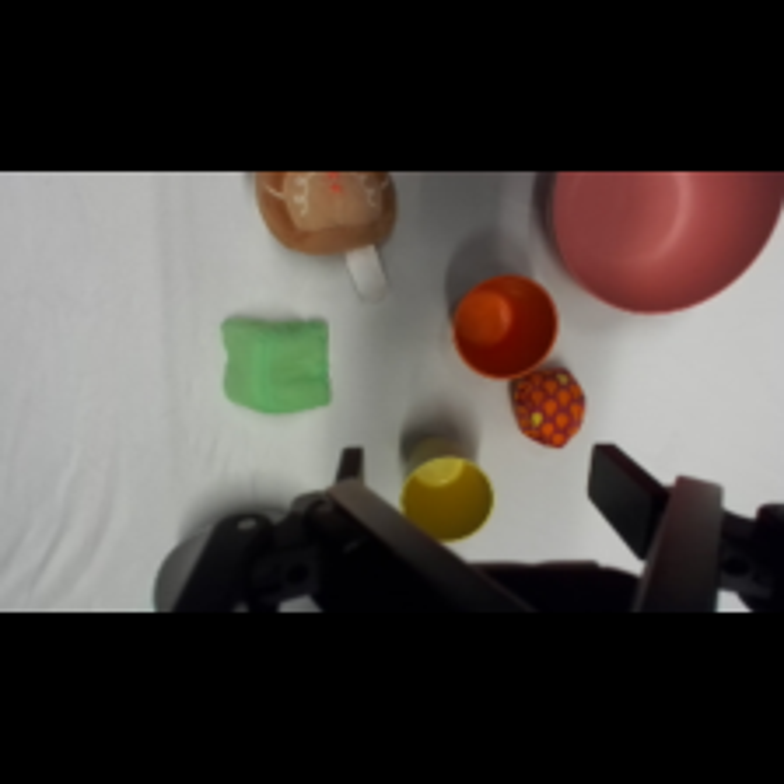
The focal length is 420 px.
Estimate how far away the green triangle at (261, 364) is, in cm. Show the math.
Real size ≈ 9.0 cm
Opposite edges: (225, 364), (327, 364)
Apparent size = 327 - 225 = 102 px
Distance from the camera = focal length × real size / apparent size = 420 × 9.0 / 102 = 37.1 cm
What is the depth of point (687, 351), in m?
0.406
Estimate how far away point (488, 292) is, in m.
0.383
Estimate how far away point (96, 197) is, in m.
0.364
